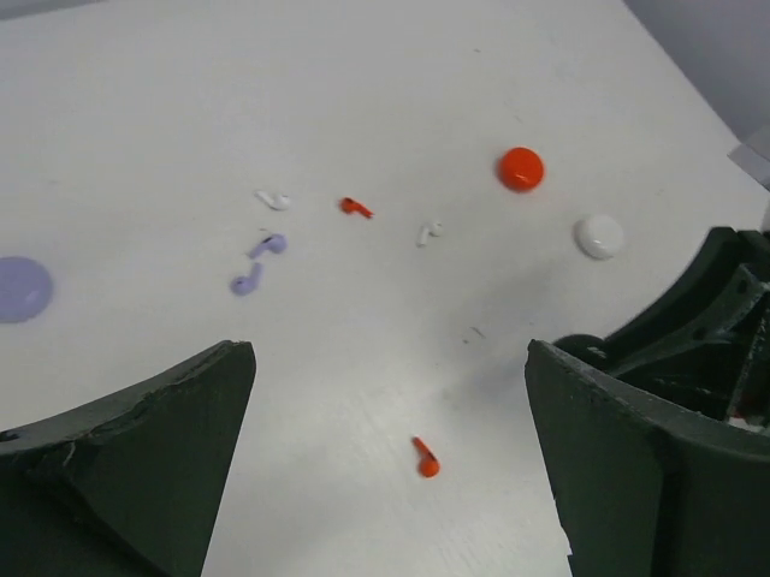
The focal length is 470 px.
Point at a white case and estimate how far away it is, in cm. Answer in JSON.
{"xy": [598, 236], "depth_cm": 48.7}
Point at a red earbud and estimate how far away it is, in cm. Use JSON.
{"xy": [425, 457], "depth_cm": 38.4}
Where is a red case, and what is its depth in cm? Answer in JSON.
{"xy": [520, 168], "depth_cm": 48.9}
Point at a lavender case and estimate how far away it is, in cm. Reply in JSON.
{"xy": [18, 289], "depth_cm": 34.0}
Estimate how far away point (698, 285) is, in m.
0.27
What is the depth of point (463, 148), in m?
0.50
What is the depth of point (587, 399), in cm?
10.0
